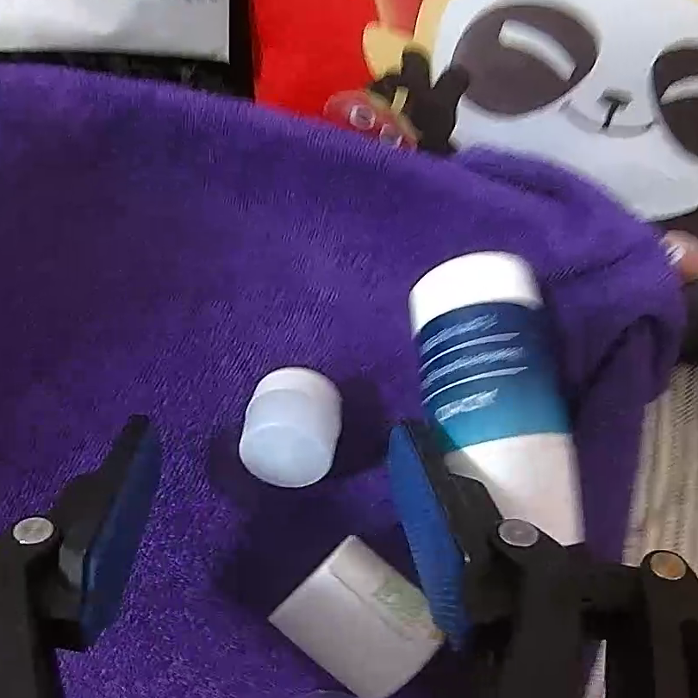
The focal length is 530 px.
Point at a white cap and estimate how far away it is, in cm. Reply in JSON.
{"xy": [290, 429], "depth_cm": 11.9}
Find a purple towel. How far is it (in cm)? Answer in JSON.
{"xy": [146, 246], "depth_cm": 17.1}
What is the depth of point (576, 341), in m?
0.132
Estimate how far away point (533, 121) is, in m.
0.133
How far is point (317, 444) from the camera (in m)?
0.117
